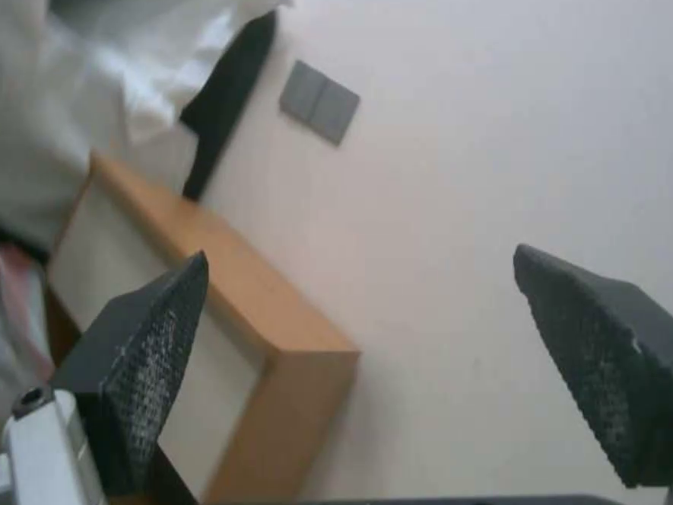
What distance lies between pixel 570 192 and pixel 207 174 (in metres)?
0.75

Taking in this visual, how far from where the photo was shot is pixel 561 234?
0.62 metres

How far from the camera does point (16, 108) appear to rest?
50.1cm

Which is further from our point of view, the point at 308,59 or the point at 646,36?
the point at 308,59

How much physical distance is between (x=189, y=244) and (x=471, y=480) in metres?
0.54

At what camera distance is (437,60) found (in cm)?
73.7

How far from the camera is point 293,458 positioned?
0.59m

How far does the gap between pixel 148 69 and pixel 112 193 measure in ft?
0.88

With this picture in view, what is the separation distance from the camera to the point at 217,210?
2.823 ft

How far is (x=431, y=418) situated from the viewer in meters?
0.65

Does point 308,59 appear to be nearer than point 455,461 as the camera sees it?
No

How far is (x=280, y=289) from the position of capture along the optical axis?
0.66 m

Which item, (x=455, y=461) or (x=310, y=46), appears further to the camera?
(x=310, y=46)

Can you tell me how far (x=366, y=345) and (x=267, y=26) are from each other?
594 mm

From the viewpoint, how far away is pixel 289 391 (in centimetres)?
46.8

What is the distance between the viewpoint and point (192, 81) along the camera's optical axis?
0.75 metres

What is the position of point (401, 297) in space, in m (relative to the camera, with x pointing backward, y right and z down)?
(-0.697, 0.122, 0.064)

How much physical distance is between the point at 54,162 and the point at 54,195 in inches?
1.68

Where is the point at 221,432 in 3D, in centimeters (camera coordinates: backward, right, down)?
(-42.0, -13.3, 15.5)

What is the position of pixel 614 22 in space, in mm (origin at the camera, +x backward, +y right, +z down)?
(-636, 479, -298)

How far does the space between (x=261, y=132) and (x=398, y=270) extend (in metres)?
0.40
